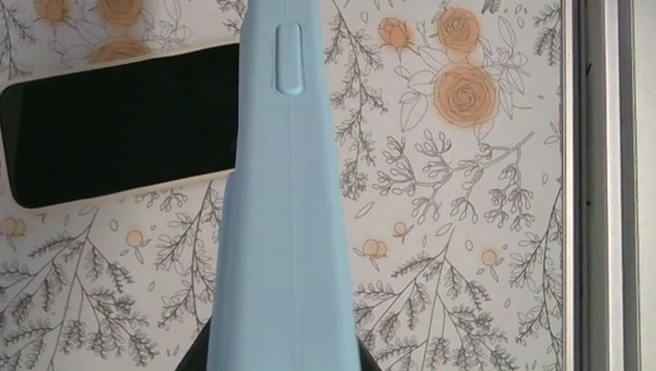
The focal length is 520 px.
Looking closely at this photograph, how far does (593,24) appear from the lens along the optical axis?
332 mm

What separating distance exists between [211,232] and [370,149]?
0.339 feet

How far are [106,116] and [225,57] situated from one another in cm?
7.4

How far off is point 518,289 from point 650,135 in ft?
0.412

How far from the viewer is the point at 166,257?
0.281m

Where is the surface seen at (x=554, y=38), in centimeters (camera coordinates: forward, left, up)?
(32.8, -13.9, 9.1)

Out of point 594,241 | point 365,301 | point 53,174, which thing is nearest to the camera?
point 53,174

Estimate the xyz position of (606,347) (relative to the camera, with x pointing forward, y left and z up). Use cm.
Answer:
(32.2, -15.9, -9.3)

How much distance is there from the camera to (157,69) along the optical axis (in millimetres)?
272

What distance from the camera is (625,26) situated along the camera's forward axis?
13.17 inches

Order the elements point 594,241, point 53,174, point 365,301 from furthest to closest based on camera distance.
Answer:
point 594,241 → point 365,301 → point 53,174

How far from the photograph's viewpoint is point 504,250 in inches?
12.43

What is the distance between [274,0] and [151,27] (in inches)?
8.83

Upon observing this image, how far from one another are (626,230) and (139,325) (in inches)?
11.42

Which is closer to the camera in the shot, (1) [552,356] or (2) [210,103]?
(2) [210,103]

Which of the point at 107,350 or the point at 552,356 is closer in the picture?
the point at 107,350

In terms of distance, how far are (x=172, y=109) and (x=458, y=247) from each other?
0.595ft

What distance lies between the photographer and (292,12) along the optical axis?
8.7cm

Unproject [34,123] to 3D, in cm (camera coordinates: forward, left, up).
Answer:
(26.0, 15.9, 3.3)

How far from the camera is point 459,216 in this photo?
312 mm

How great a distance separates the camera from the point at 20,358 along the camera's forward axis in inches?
10.44

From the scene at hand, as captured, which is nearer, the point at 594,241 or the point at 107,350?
the point at 107,350

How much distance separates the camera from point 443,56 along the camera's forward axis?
315mm
